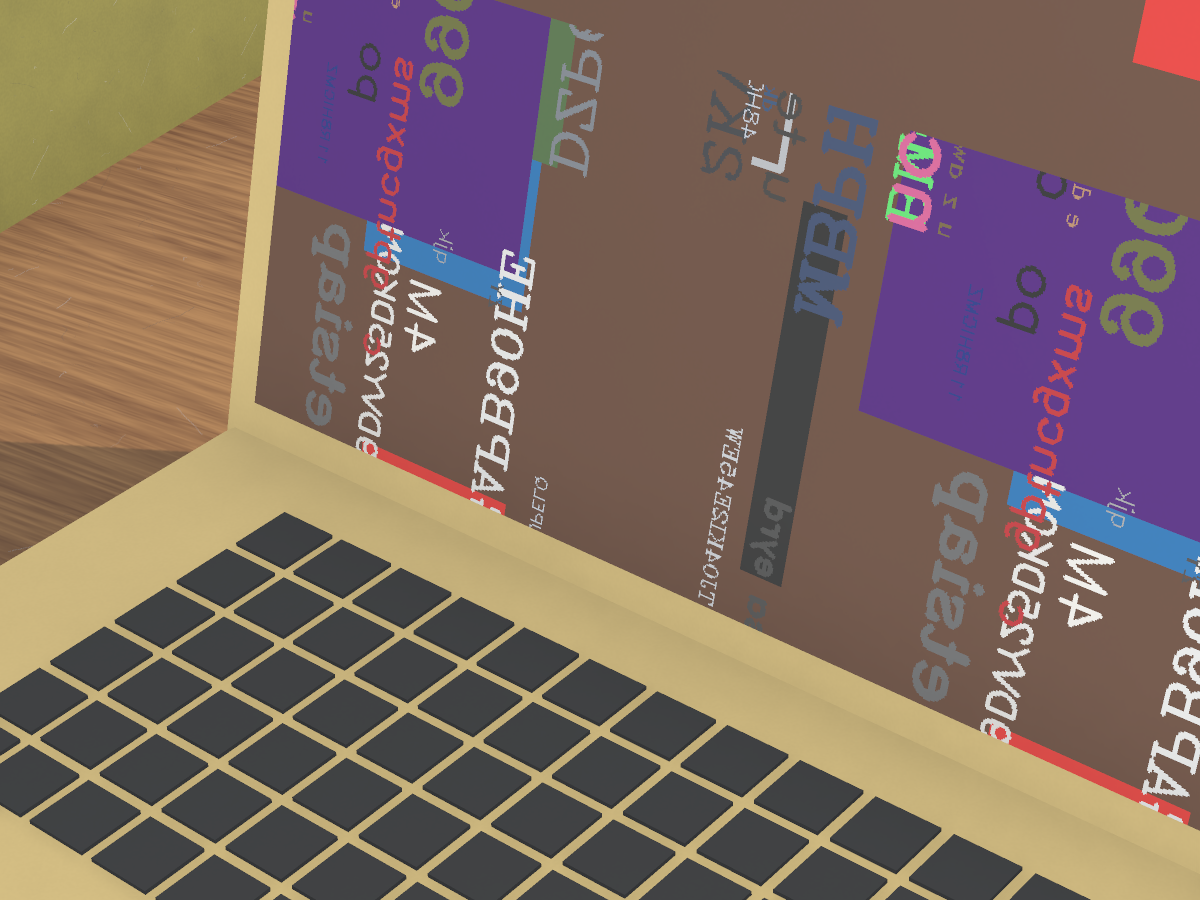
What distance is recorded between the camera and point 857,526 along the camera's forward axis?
0.558 meters

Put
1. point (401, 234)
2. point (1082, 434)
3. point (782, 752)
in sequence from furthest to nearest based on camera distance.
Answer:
point (401, 234) > point (782, 752) > point (1082, 434)

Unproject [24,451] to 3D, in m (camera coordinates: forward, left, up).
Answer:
(0.689, 0.148, 0.000)

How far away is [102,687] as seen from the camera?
1.919ft

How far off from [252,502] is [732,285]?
14.5 centimetres

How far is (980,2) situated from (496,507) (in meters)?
0.175

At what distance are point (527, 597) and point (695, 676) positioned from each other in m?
0.048

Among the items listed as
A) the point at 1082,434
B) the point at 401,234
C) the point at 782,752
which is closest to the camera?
the point at 1082,434

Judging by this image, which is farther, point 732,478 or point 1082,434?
point 732,478

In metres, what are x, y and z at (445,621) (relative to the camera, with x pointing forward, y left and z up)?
(0.600, 0.035, -0.038)

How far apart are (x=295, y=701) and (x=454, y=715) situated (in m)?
0.035

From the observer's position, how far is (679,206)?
571mm

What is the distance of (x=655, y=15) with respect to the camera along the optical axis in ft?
1.853

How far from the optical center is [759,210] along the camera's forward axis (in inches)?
21.96

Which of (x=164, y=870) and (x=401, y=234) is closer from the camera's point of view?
(x=164, y=870)

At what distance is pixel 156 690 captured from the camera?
1.910 feet

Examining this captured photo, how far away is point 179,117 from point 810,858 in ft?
1.335

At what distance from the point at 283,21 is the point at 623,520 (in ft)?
0.482

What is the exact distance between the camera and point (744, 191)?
55.9cm

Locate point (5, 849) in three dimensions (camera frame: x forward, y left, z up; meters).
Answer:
(0.542, 0.121, -0.081)

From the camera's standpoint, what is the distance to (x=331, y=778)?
555mm

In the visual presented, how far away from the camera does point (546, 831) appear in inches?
21.23

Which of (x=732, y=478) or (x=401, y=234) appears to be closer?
(x=732, y=478)
